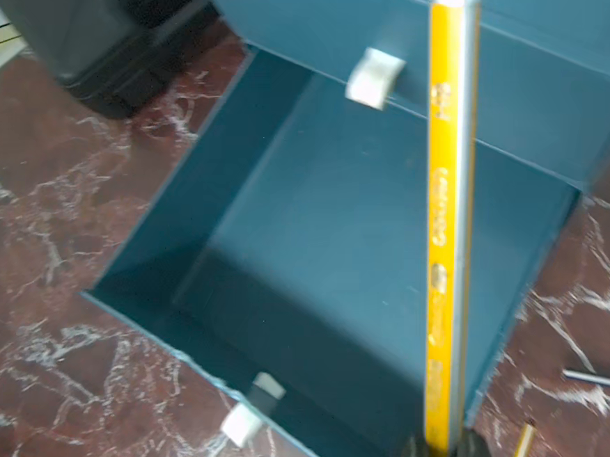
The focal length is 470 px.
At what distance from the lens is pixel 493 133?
181mm

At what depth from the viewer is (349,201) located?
289mm

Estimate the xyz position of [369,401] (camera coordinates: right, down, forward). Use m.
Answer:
(0.037, 0.087, 0.261)

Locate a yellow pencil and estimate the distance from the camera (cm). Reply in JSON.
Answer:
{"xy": [446, 183], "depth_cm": 7.2}

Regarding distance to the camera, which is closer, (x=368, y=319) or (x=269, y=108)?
(x=368, y=319)

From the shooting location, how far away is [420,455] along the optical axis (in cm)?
8.6

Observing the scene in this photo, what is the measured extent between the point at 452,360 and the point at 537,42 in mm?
96

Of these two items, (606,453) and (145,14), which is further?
(145,14)

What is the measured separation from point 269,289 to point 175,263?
5.4cm

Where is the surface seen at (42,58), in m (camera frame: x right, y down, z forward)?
(-0.190, -0.123, 0.419)

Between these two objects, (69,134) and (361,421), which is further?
(69,134)

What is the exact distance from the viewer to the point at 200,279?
0.310m

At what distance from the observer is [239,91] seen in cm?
27.0

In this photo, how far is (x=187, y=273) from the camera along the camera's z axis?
31.1cm

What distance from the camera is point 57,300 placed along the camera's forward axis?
1.410 feet

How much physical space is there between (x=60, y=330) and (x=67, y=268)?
4.5cm

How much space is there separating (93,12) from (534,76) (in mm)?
380

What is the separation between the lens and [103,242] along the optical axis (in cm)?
43.3
